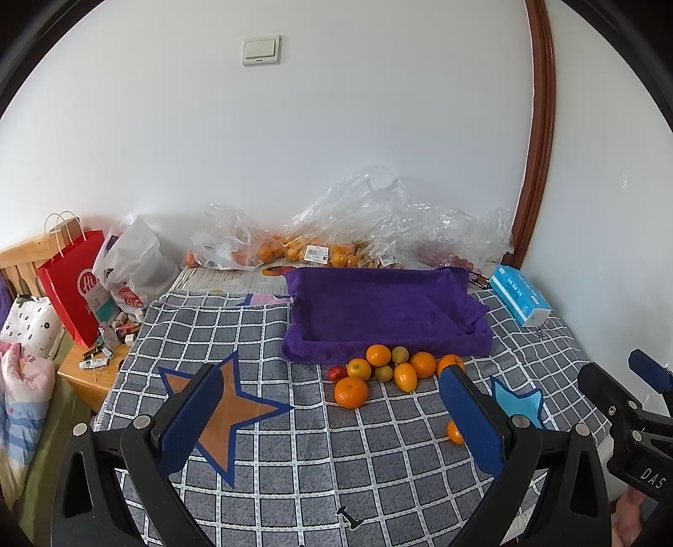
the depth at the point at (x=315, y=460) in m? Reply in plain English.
It's about 0.239 metres away.

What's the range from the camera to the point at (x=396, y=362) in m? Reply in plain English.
0.344 metres from the camera.

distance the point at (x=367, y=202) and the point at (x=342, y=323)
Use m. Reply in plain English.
About 0.298 metres, straight-line.

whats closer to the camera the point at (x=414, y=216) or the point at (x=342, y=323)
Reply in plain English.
The point at (x=342, y=323), I think.

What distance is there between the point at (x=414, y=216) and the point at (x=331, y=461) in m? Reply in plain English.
Approximately 0.479 metres.

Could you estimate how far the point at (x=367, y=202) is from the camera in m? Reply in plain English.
Its depth is about 0.567 metres.

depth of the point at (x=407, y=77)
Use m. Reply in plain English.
Roughly 0.444 metres.

